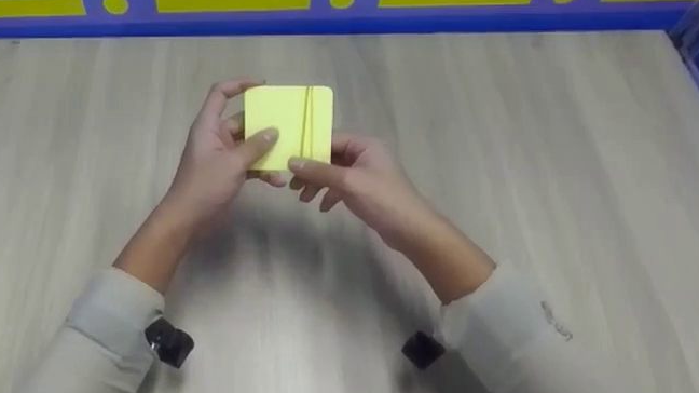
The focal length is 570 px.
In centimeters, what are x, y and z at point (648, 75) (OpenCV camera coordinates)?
(40.0, -16.8, 86.5)

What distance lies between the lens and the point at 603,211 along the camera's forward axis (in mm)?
747

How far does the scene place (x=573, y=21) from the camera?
90.0 cm

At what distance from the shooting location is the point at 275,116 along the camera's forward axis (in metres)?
0.54

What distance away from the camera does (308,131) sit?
0.55m

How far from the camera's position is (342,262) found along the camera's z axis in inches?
25.83

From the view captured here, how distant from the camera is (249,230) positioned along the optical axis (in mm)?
657

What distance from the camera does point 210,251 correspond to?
634 mm

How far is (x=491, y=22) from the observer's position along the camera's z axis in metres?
0.88

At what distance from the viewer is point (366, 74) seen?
806 mm

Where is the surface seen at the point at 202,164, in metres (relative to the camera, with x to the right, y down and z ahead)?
(-0.129, -0.027, 0.490)

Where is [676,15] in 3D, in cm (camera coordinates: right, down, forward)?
(46.7, -26.6, 92.6)
